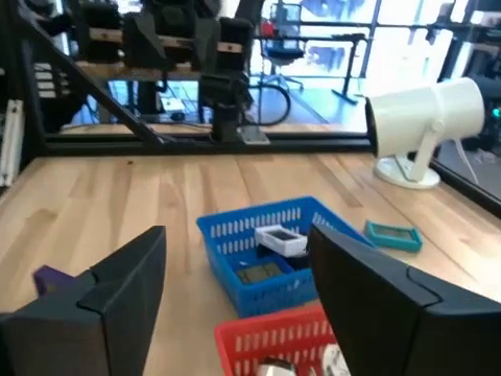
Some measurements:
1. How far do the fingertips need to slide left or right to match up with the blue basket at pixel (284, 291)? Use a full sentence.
Centering the tool tip on the blue basket at pixel (284, 291) calls for a sideways translation of 5.2cm to the right.
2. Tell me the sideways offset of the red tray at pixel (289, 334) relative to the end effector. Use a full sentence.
The left/right gap between the gripper fingers and the red tray at pixel (289, 334) measures 4.7cm to the right.
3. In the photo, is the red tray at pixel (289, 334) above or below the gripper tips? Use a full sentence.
In the photo, the red tray at pixel (289, 334) is below the gripper tips.
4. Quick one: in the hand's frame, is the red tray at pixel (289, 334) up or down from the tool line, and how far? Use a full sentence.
The TCP, moving up or down in gripper coordinates to center on the red tray at pixel (289, 334), needs to go 14.0cm down.
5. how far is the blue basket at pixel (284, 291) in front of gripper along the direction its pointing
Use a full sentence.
Looking down the gripper's axis, the fingertips are behind the blue basket at pixel (284, 291) by 15.6cm.
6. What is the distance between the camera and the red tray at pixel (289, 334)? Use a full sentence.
The red tray at pixel (289, 334) lies at roughly 25.8cm from the camera.
